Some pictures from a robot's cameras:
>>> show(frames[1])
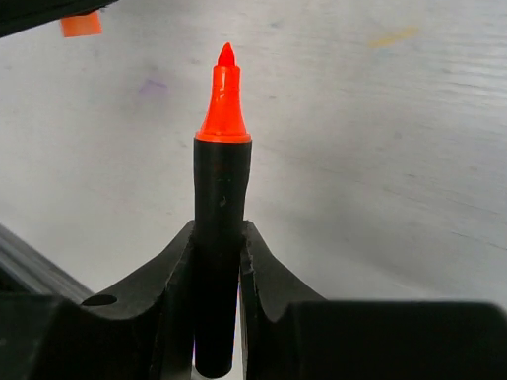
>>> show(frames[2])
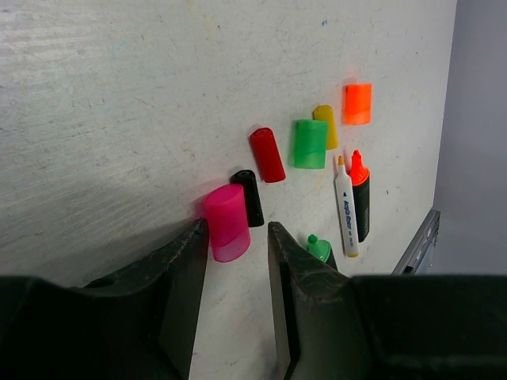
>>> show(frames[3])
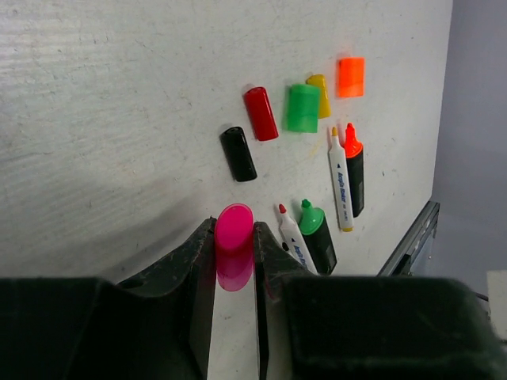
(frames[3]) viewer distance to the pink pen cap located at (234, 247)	13 cm.
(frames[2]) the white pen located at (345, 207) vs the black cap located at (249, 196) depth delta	10 cm.
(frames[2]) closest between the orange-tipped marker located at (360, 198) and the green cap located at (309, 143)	The green cap.
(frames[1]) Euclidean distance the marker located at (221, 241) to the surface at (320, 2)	14 cm.
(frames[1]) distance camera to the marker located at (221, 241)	11 cm.
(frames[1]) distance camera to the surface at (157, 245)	28 cm.
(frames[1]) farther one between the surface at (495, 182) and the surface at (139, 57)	The surface at (139, 57).
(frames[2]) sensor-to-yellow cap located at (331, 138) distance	22 cm.
